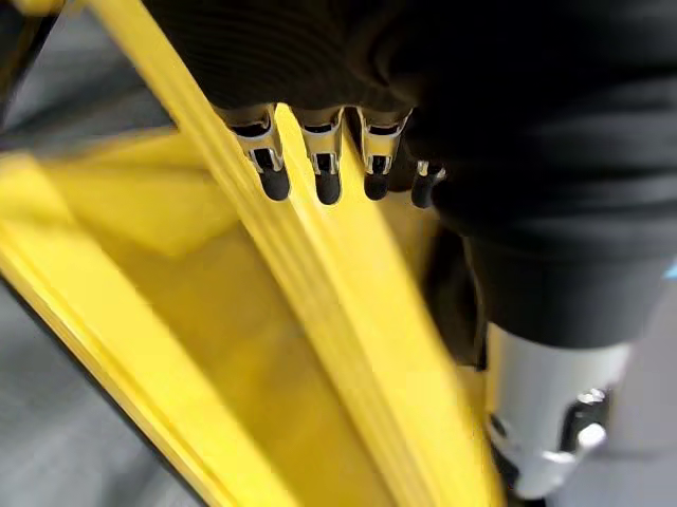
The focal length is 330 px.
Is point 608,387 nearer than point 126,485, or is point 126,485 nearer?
point 608,387

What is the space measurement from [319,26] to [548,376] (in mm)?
81

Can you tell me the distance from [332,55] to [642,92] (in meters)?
0.057

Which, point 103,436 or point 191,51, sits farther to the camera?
point 103,436

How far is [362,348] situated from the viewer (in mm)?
205

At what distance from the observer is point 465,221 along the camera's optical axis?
0.195ft

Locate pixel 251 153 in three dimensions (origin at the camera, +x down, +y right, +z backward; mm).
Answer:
(-48, -38, -135)

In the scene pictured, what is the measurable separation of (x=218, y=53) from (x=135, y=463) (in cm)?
59.3

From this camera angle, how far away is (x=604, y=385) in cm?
6.3

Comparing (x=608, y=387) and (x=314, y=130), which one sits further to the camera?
(x=314, y=130)

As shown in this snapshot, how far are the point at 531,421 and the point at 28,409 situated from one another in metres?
0.542

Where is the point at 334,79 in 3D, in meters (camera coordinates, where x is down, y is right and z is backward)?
(-0.047, -0.003, -0.082)

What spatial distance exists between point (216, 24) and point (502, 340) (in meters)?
0.089

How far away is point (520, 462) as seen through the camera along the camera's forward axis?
7.8 centimetres

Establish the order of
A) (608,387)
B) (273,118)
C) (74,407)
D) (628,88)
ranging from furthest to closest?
(74,407), (273,118), (608,387), (628,88)

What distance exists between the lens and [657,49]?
3.8 cm

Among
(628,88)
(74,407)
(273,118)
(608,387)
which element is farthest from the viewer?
(74,407)

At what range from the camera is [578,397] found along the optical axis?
0.214ft

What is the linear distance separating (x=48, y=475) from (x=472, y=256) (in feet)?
1.872

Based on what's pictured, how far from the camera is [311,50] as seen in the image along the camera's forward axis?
0.237 ft

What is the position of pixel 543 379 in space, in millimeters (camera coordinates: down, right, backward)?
(21, 39, -65)

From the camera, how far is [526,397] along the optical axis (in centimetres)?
6.9

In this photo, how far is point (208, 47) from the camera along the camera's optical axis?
0.077 meters
